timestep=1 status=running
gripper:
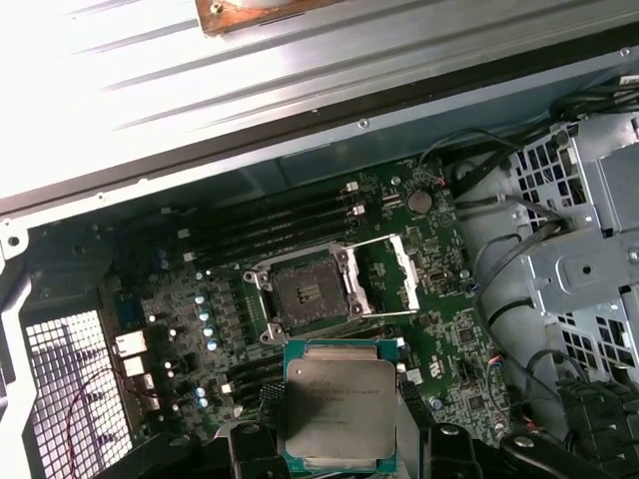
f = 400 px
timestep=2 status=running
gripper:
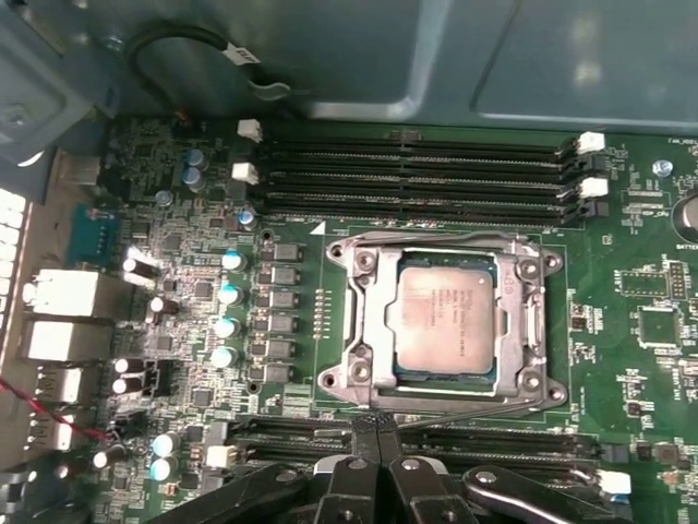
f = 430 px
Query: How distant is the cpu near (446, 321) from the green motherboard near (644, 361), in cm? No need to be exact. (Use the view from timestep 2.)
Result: They're about 9 cm apart.
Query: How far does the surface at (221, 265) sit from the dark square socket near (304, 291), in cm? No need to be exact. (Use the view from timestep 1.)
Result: Estimated: 8 cm.
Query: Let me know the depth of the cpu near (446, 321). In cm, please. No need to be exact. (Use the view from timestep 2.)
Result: It's roughly 18 cm from the lens.
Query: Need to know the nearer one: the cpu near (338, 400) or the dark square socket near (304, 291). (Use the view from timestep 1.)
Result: Pretty sure it's the cpu.
